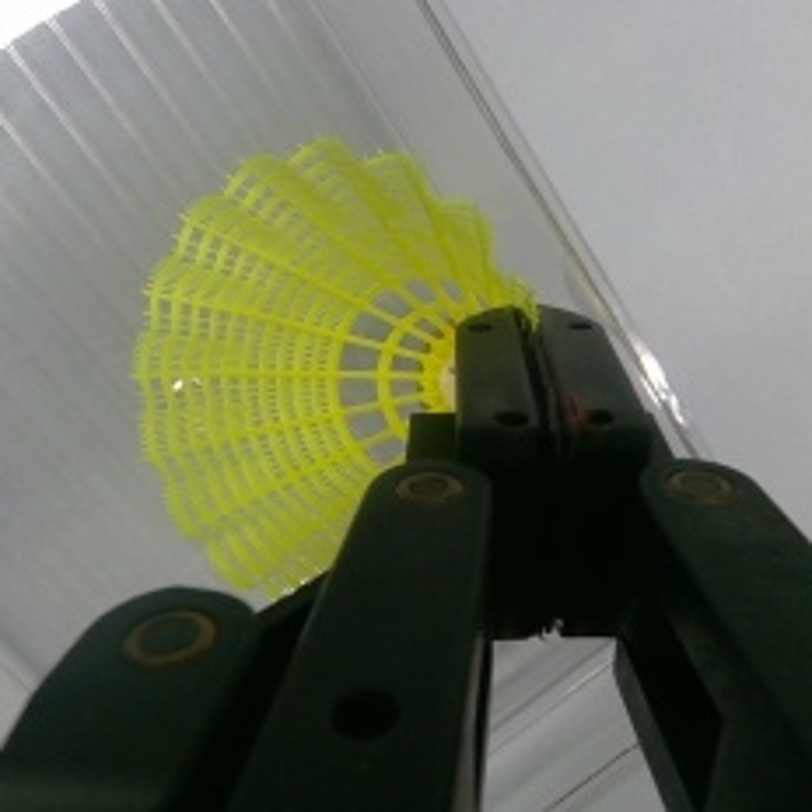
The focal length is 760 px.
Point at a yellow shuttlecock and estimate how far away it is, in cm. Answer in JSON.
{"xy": [327, 271], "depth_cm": 14.2}
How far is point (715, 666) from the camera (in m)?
0.062
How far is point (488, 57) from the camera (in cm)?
18.2
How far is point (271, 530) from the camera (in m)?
0.149
